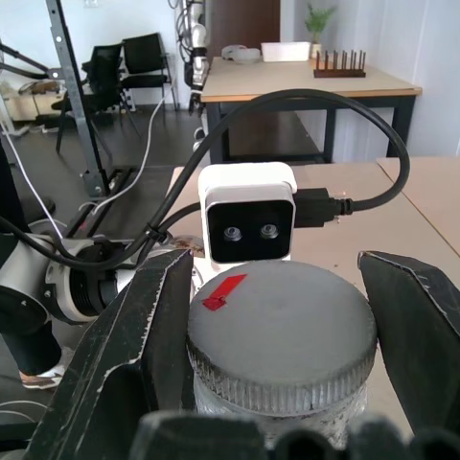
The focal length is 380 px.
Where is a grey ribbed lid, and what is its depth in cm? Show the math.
Location: (287, 347)
Edge pixels: (190, 337), (376, 337)
Apparent size = 376 - 190 = 186 px
Actual size ~ 4.2 cm
Depth = focal length * actual size / apparent size = 380 * 4.2 / 186 = 8.6 cm
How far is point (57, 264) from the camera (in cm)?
28.5
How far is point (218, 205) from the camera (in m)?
0.163
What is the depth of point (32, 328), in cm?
30.1
